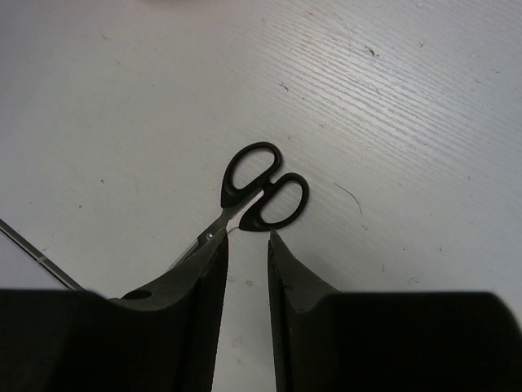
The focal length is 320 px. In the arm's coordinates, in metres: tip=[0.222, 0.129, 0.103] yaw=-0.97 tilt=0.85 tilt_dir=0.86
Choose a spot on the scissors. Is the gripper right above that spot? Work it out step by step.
Scissors: pixel (254, 196)
Spot straight below the gripper: (287, 214)
Gap right in the picture ≈ -0.024 m
Gap up in the picture ≈ 0.013 m
Picture right, in the arm's axes = (cos(yaw), sin(yaw)) = (cos(-0.97), sin(-0.97)) = (0.565, -0.825)
Picture up, in the arm's axes = (-sin(yaw), cos(yaw)) = (0.825, 0.565)
Move = gap right × picture right + gap up × picture up = -0.024 × (0.565, -0.825) + 0.013 × (0.825, 0.565) = (-0.003, 0.027) m
Goal = tip + move = (0.222, 0.129) + (-0.003, 0.027) = (0.219, 0.156) m
Distance to move = √((-0.003)² + 0.027²) = 0.027 m
Lined up (within 0.02 m)? 0.027 ≥ 0.02, so no
